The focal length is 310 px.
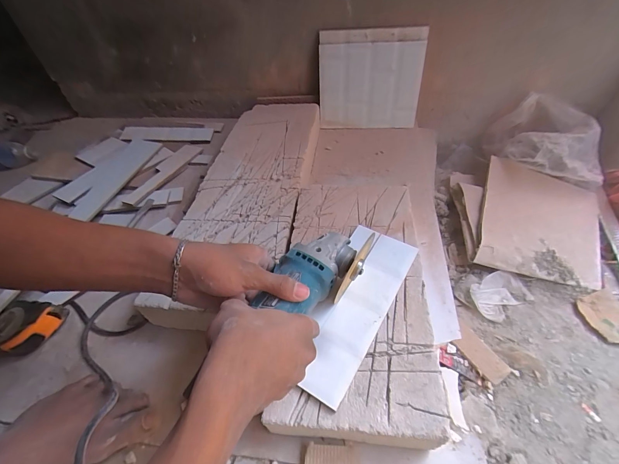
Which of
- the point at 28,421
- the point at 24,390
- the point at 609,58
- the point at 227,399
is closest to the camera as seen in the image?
the point at 227,399

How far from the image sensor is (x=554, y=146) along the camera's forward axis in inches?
26.66

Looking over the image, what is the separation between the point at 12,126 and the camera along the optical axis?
95.1cm

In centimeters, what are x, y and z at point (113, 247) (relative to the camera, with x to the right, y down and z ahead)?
(-18.8, 1.5, 29.3)

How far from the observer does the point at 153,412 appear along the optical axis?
396 mm

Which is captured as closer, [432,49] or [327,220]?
[327,220]

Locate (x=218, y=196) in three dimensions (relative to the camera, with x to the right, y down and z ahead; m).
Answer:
(-0.170, -0.066, 0.572)

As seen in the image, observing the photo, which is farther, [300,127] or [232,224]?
[300,127]

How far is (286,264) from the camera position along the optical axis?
357mm

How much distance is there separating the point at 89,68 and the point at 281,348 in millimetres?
1024

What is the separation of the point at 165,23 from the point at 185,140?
287 millimetres

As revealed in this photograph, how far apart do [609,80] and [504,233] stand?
1.519 ft

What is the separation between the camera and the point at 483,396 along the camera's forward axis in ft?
1.655

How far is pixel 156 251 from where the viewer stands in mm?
293

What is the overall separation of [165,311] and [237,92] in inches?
25.54

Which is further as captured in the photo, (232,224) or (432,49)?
(432,49)

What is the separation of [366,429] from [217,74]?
86.2cm

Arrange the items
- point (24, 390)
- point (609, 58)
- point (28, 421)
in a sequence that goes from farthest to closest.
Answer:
point (609, 58)
point (24, 390)
point (28, 421)

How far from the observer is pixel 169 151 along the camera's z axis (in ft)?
2.578

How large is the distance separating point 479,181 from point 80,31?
3.616ft

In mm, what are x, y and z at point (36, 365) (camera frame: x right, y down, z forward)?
(-412, 202, 461)

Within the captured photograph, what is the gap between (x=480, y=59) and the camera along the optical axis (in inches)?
29.87

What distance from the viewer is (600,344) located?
0.581 meters
